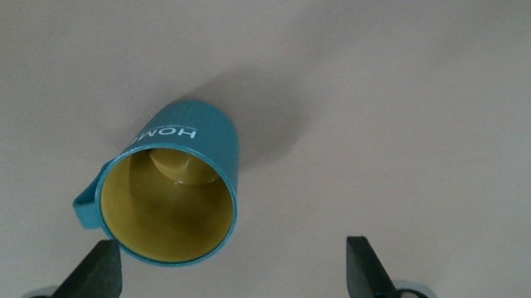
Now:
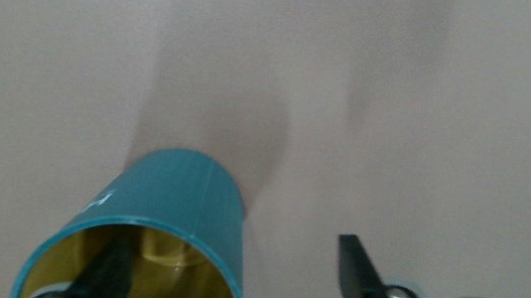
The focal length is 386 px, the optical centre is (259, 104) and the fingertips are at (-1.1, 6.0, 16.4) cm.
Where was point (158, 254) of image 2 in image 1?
[164, 164]
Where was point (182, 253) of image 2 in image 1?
[186, 173]
